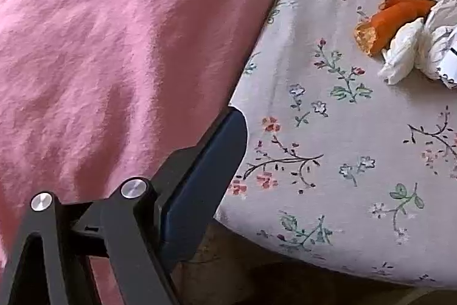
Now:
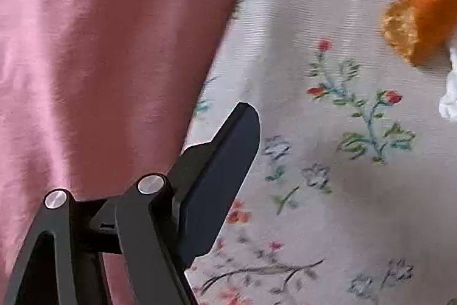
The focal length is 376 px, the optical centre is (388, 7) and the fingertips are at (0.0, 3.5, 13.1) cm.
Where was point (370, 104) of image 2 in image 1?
[348, 73]
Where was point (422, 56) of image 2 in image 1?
[375, 52]
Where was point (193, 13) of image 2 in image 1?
[246, 15]
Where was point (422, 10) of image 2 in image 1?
[376, 27]
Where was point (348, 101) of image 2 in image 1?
[336, 71]
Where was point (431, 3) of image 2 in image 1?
[382, 23]
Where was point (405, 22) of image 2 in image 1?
[366, 34]
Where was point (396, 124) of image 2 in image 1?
[361, 84]
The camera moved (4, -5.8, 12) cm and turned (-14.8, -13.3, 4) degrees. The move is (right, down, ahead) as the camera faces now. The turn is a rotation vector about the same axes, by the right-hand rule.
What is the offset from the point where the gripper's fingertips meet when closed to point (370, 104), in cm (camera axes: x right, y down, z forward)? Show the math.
In image 1: (348, 73)
Lens distortion: small
Without the rotation = (348, 73) rotated by (14.8, 13.3, -4) degrees = (437, -26)
Disparity in y = -26 - 104 = -130 px
Pixels from centre = -26 - 7 = -33 px
Depth = (focal length * move down - pixels from centre * move ahead) / disparity = (376 * (-5.8) - (-33) * 12) / (-130) = (-2180.8 - (-396)) / (-130) = -1784.8 / (-130) = 13.7 cm
Right of the camera = (x - centre x) * depth / focal length = (370 - 388) * 13.7 / 376 = -0.7 cm
Down from the camera = (y - centre y) * depth / focal length = (104 - 7) * 13.7 / 376 = 3.5 cm
From the fingertips = (right, down, depth) - fingertips = (-0.7, 3.5, 13.7) - (0.0, 3.5, 13.1) = (-0.7, 0.0, 0.6) cm
Would closing now pinch that exact spot? maybe
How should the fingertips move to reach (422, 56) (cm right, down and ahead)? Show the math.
In image 1: (375, 52)
Lens distortion: small
Without the rotation = (375, 52) rotated by (14.8, 13.3, -4) degrees = (464, -48)
Disparity in y = -48 - 56 = -104 px
Pixels from centre = -48 - 7 = -55 px
Depth = (focal length * move down - pixels from centre * move ahead) / disparity = (376 * (-5.8) - (-55) * 12) / (-104) = (-2180.8 - (-660)) / (-104) = -1520.8 / (-104) = 14.6 cm
Right of the camera = (x - centre x) * depth / focal length = (422 - 388) * 14.6 / 376 = 1.3 cm
Down from the camera = (y - centre y) * depth / focal length = (56 - 7) * 14.6 / 376 = 1.9 cm
From the fingertips = (right, down, depth) - fingertips = (1.3, 1.9, 14.6) - (0.0, 3.5, 13.1) = (1.3, -1.6, 1.5) cm
Would closing now pinch that exact spot? no
